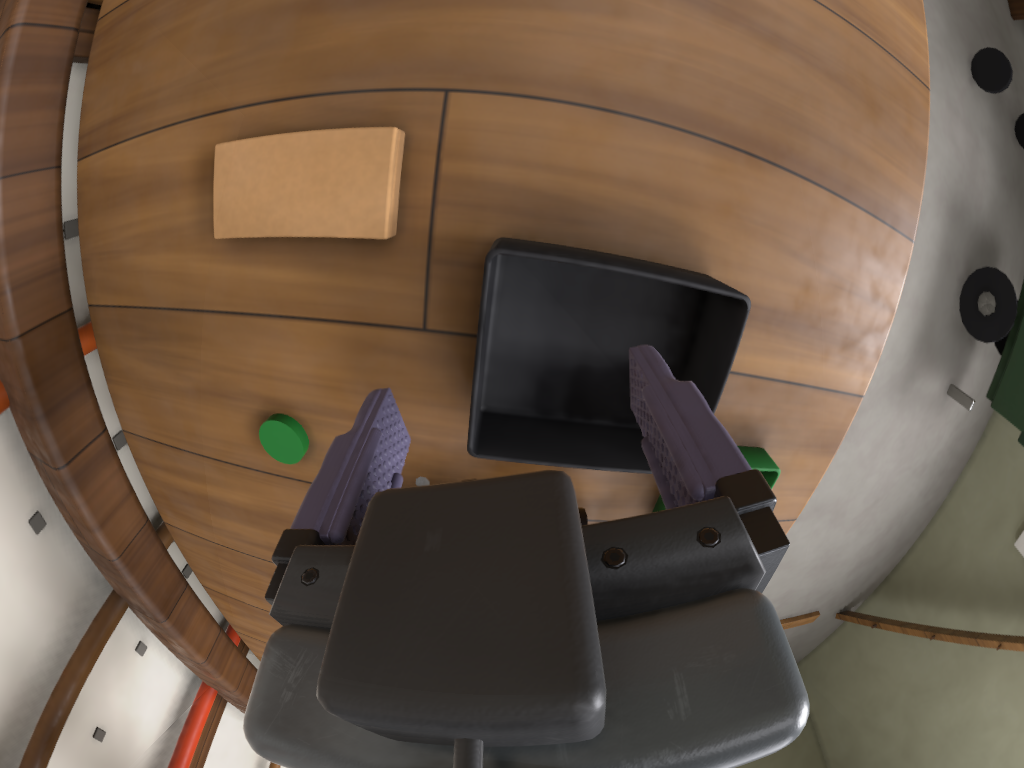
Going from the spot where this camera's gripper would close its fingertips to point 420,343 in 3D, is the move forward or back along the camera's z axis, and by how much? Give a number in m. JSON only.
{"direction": "forward", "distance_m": 0.075}

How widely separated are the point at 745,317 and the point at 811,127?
147 millimetres

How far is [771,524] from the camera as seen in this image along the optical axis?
69 mm

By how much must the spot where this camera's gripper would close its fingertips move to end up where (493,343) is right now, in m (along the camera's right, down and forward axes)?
(-0.011, -0.029, 0.070)

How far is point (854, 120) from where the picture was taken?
15.1 centimetres

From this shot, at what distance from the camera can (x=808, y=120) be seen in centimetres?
15.8

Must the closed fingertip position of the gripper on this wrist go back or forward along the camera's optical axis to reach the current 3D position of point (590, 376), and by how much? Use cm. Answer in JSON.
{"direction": "forward", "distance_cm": 7.9}

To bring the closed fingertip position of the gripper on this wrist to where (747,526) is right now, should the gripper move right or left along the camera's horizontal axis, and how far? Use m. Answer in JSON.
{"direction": "right", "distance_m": 0.050}

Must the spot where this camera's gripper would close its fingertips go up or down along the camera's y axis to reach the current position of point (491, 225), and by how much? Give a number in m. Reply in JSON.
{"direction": "up", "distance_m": 0.090}

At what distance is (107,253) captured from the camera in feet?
0.641

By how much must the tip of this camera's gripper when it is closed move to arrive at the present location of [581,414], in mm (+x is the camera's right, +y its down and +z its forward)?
(44, 14, 91)

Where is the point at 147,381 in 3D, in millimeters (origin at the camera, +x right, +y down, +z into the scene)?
(-328, -2, 250)

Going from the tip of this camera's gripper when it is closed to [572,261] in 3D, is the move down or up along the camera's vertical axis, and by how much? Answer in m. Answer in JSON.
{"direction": "up", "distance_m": 0.057}

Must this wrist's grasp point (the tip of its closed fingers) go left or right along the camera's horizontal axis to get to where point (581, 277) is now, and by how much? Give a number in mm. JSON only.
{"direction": "right", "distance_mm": 38}

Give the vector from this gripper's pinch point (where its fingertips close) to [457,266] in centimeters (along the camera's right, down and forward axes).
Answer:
(-3.0, -7.0, 5.4)

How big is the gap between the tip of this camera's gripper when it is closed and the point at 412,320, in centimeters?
10.0

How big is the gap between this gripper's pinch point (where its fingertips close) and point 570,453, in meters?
0.077

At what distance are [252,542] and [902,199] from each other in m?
0.667

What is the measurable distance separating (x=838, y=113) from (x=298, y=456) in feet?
1.484

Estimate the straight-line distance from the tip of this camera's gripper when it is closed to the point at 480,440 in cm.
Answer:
6.9
